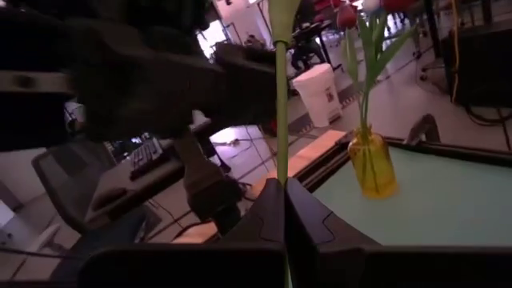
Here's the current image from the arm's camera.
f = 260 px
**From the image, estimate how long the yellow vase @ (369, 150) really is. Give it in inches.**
4.9

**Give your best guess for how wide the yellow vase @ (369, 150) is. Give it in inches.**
2.3

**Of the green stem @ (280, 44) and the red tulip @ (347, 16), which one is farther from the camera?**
red tulip

